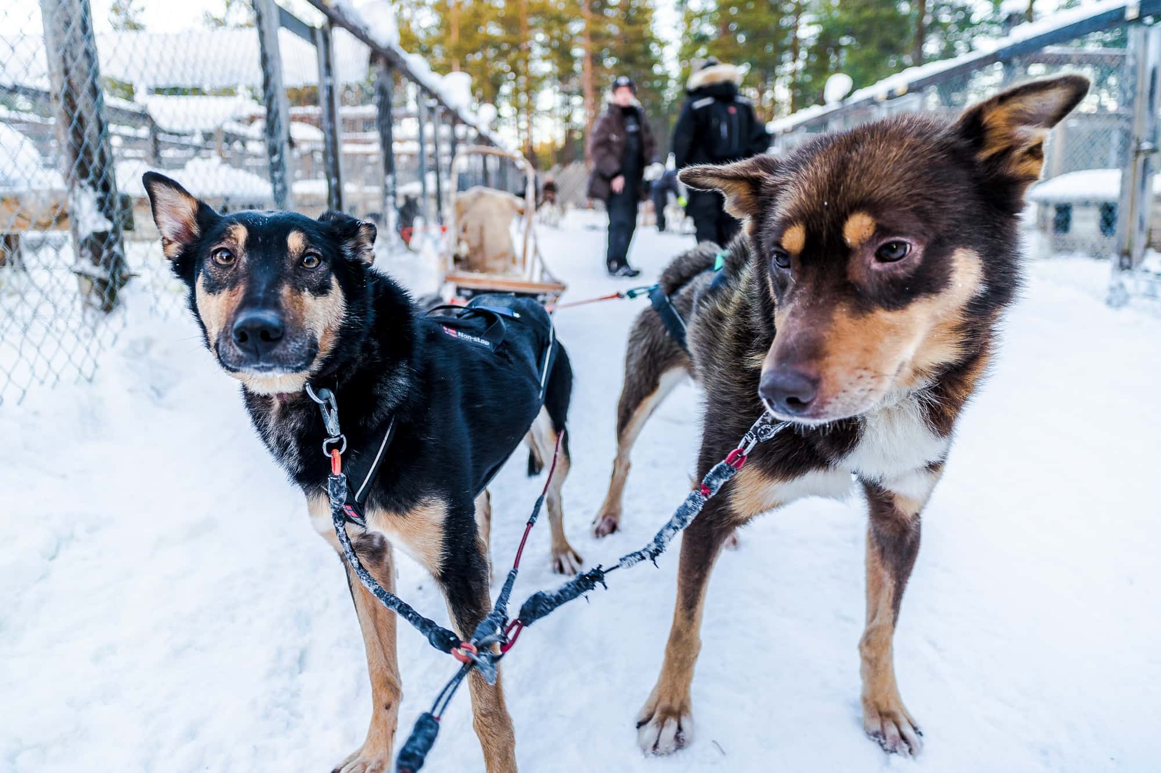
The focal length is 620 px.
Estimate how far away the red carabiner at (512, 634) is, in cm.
143.5
